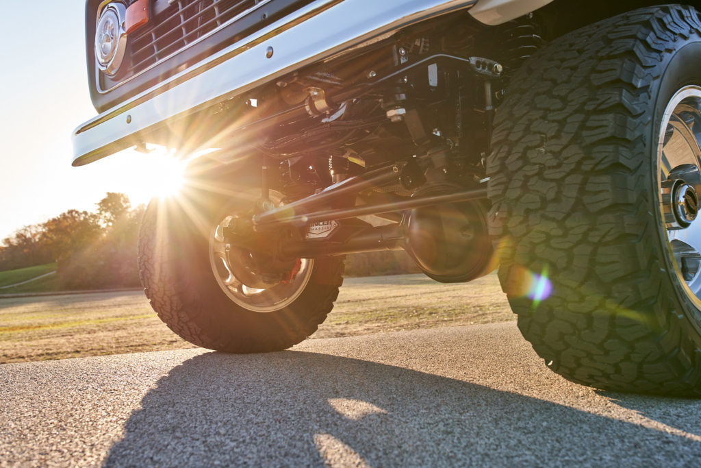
How far does the chrome wheel at pixel (250, 275) lie from the point of view of this shot? Tell me briefly.
=> About 8.2ft from the camera.
Check whether the distance from the camera to the coil spring at pixel (518, 43) is below 4ft. Return a boolean.
=> false
Is the point at (476, 261) nearer to the point the photo was taken from than the off-road tire at pixel (202, 293)? Return a boolean.
=> true
How far back from the lens is the point at (436, 165)? Tell me briefly.
=> Around 6.4ft.
Give me the range from the camera to the point at (252, 322). Answer in a sentence.
=> That's 8.1ft.
Tell me if the point at (469, 146) is beyond 10ft from the camera. Return a boolean.
=> false
